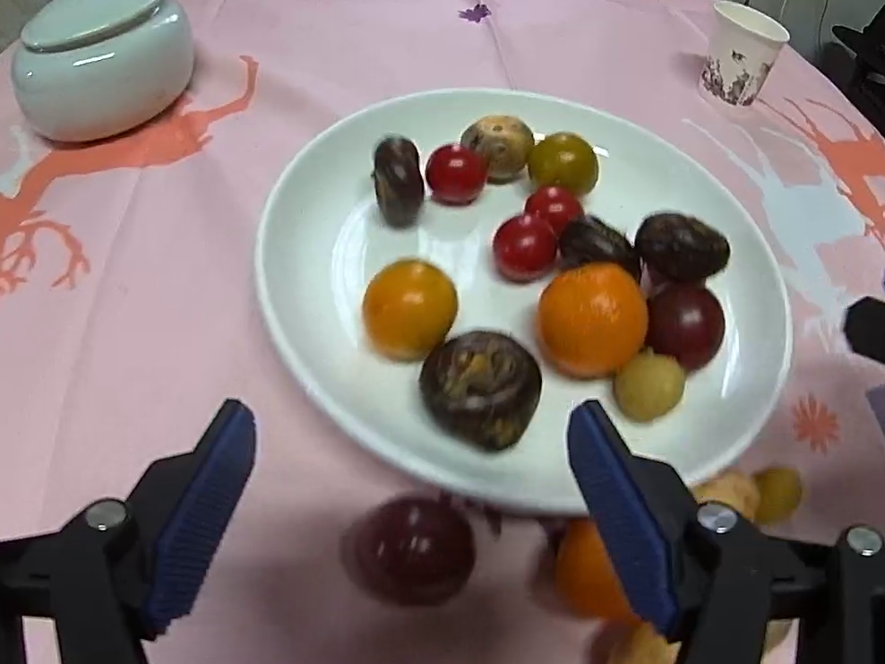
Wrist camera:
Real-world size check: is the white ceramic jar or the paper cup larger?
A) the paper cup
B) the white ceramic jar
B
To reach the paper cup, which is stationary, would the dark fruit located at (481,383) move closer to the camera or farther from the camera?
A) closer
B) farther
B
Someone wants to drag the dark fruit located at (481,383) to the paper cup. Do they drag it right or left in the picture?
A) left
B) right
B
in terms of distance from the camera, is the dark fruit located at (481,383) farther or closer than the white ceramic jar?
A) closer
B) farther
A
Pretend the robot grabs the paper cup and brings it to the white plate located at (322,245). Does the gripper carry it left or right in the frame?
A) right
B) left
B
